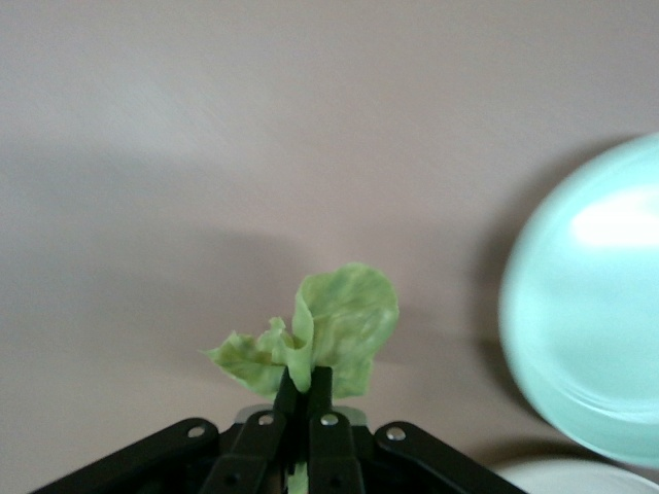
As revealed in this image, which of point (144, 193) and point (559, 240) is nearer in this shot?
point (559, 240)

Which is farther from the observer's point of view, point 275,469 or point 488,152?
point 488,152

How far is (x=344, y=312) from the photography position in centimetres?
16.5

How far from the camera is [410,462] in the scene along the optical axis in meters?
0.100

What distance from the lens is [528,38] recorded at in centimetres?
23.0

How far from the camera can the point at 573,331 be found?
0.245 metres

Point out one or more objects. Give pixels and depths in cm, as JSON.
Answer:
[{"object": "lettuce", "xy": [346, 314], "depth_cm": 16.4}]

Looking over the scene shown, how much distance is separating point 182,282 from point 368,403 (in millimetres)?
150

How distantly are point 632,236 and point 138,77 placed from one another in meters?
0.315

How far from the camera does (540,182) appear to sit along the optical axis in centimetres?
24.2

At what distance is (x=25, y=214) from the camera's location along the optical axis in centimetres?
26.2

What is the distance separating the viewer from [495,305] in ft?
0.841

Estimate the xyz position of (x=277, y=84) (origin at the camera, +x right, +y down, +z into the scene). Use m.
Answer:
(-0.034, -0.101, 0.241)

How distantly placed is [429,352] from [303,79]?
19.1cm

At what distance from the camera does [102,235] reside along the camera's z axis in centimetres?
26.2

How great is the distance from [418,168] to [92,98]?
209 mm

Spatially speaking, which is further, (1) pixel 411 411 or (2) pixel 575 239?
(1) pixel 411 411

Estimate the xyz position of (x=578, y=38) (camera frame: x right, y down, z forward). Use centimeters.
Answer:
(14.2, -12.3, 22.8)
